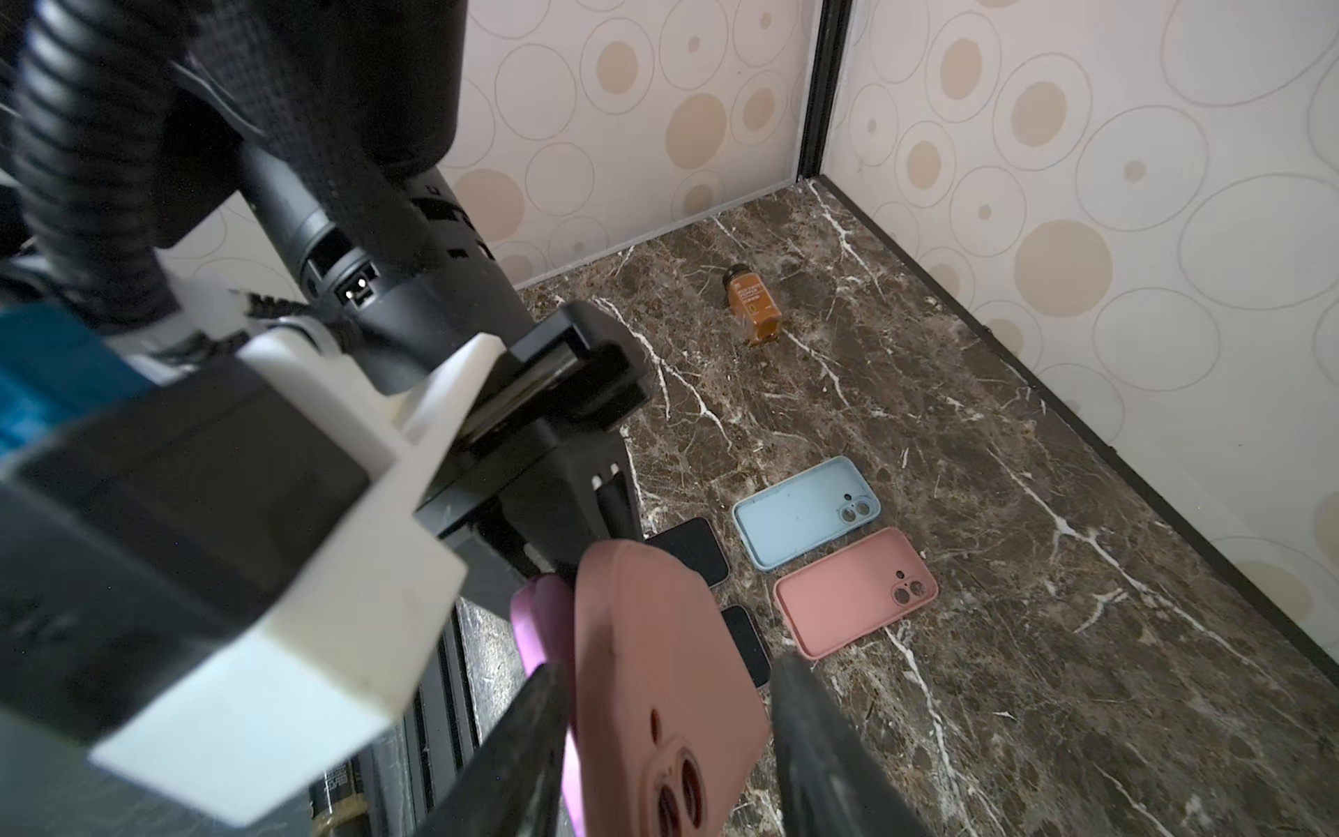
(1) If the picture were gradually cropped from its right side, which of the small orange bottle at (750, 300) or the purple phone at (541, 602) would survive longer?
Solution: The purple phone
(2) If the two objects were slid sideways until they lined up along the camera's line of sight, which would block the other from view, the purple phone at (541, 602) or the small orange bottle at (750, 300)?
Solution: The purple phone
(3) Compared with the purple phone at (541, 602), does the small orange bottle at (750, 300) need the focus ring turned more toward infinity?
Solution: Yes
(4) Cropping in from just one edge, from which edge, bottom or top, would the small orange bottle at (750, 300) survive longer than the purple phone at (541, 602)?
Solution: Bottom
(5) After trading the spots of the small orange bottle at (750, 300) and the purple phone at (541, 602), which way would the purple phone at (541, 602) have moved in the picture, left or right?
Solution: Right
